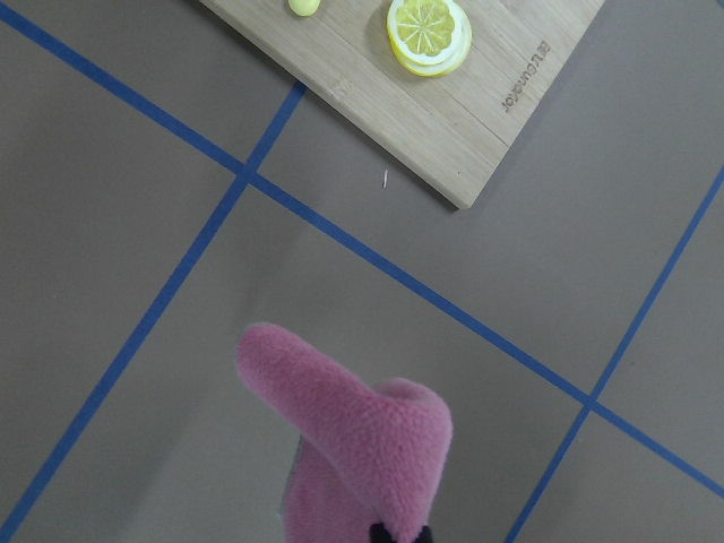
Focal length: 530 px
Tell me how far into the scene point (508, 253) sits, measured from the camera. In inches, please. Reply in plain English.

18.7 inches.

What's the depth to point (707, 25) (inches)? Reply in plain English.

Maybe 20.3 inches.

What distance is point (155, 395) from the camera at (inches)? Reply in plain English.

Roughly 15.6 inches from the viewpoint.

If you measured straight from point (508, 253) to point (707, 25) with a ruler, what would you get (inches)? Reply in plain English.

About 12.3 inches.

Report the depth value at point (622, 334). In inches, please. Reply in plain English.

Its depth is about 20.5 inches.

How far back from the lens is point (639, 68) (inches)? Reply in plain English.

It's about 19.6 inches away.

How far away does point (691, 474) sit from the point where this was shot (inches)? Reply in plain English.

It's roughly 22.3 inches from the lens.

